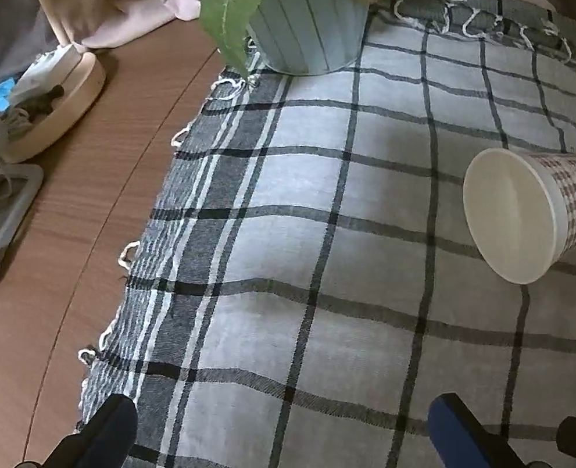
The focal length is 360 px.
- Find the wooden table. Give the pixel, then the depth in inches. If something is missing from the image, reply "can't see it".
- (25, 308), 9.3 in
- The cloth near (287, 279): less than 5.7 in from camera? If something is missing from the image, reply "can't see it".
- no
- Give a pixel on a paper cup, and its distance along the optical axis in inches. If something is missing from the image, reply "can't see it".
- (537, 215), 5.6 in
